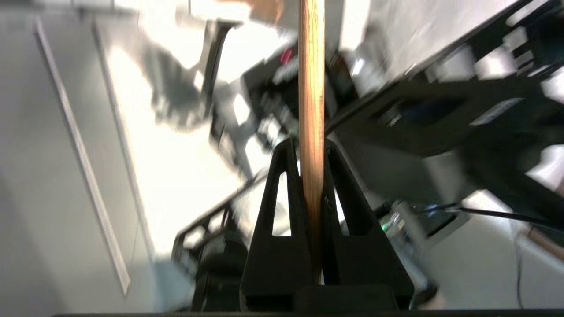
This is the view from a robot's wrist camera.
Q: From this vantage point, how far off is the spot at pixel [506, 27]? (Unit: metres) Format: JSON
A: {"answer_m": 0.457}
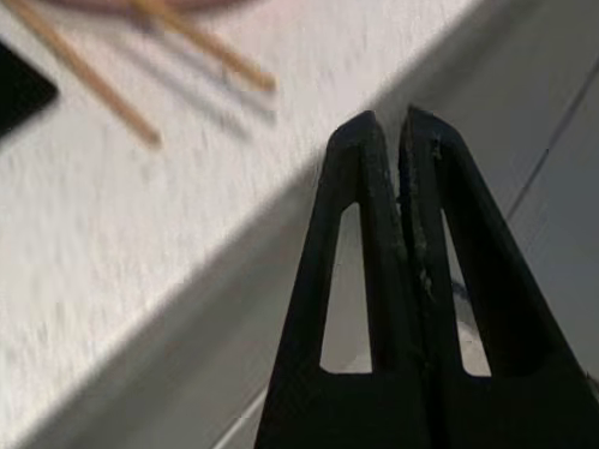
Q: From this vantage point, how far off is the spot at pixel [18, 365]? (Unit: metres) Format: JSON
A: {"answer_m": 0.285}
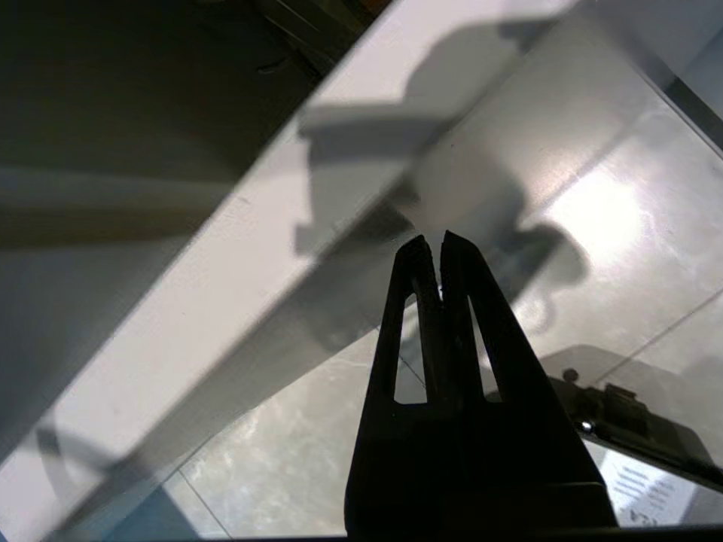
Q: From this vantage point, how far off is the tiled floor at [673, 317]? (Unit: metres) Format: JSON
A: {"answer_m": 0.722}
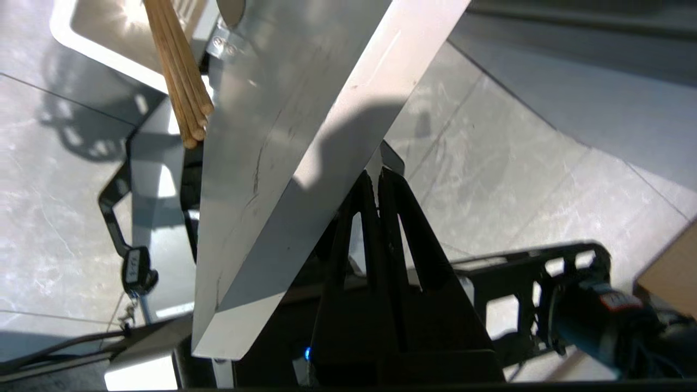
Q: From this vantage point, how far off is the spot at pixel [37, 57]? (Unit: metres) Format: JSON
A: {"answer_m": 0.667}
